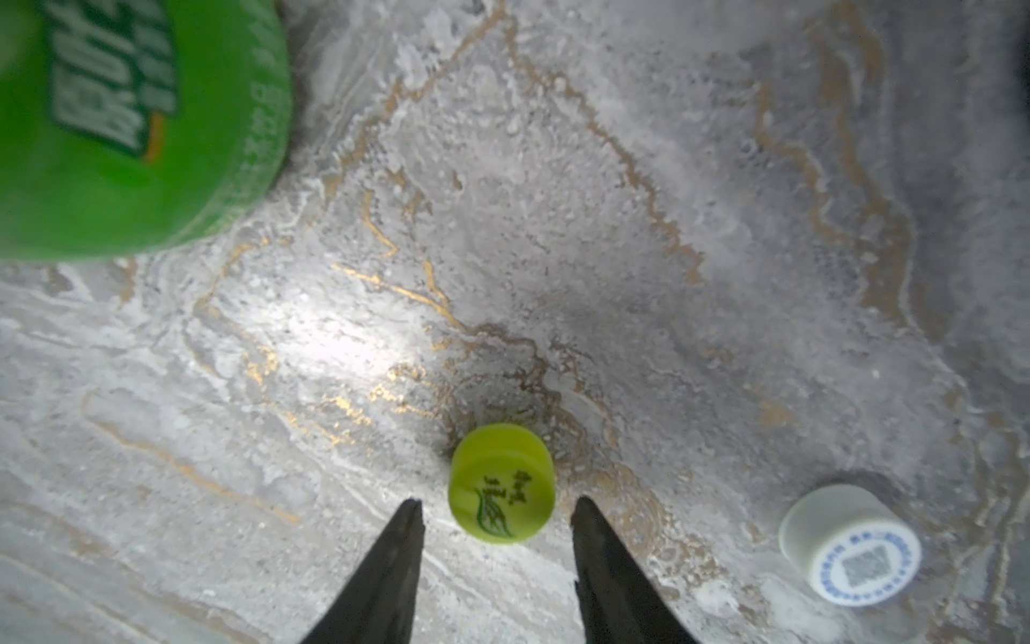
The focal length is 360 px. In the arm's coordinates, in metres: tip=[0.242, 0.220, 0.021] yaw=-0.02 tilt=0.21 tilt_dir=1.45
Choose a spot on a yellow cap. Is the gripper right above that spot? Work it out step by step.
Yellow cap: at (502, 468)
Where the gripper would land: (501, 521)
Gap right in the picture ≈ 0.000 m
Gap up in the picture ≈ 0.017 m
Picture right, in the arm's axes = (cos(yaw), sin(yaw)) = (cos(-0.02), sin(-0.02)) = (1.000, -0.020)
Picture up, in the arm's axes = (-sin(yaw), cos(yaw)) = (0.020, 1.000)
Move = gap right × picture right + gap up × picture up = 0.000 × (1.000, -0.020) + 0.017 × (0.020, 1.000) = (0.000, 0.017) m
New position = tip + move = (0.242, 0.220) + (0.000, 0.017) = (0.242, 0.237) m
Length of the move = √(0.000² + 0.017²) = 0.017 m
Lined up (within 0.02 m)? 0.017 < 0.02, so yes
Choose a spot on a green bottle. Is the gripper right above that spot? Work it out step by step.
Green bottle: at (145, 90)
Where the gripper would land: (501, 521)
Gap right in the picture ≈ -0.049 m
Gap up in the picture ≈ 0.087 m
Picture right, in the arm's axes = (cos(yaw), sin(yaw)) = (cos(-0.02), sin(-0.02)) = (1.000, -0.020)
Picture up, in the arm's axes = (-sin(yaw), cos(yaw)) = (0.020, 1.000)
Move = gap right × picture right + gap up × picture up = -0.049 × (1.000, -0.020) + 0.087 × (0.020, 1.000) = (-0.047, 0.088) m
New position = tip + move = (0.242, 0.220) + (-0.047, 0.088) = (0.195, 0.308) m
Length of the move = √((-0.047)² + 0.088²) = 0.100 m
Lined up (within 0.02 m)? 0.100 ≥ 0.02, so no
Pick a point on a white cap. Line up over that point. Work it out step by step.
White cap: at (853, 548)
Where the gripper would land: (501, 521)
Gap right in the picture ≈ 0.095 m
Gap up in the picture ≈ -0.008 m
Picture right, in the arm's axes = (cos(yaw), sin(yaw)) = (cos(-0.02), sin(-0.02)) = (1.000, -0.020)
Picture up, in the arm's axes = (-sin(yaw), cos(yaw)) = (0.020, 1.000)
Move = gap right × picture right + gap up × picture up = 0.095 × (1.000, -0.020) + (-0.008) × (0.020, 1.000) = (0.095, -0.010) m
New position = tip + move = (0.242, 0.220) + (0.095, -0.010) = (0.337, 0.210) m
Length of the move = √(0.095² + (-0.010)²) = 0.096 m
Lined up before the move (within 0.02 m)? 0.096 ≥ 0.02, so no
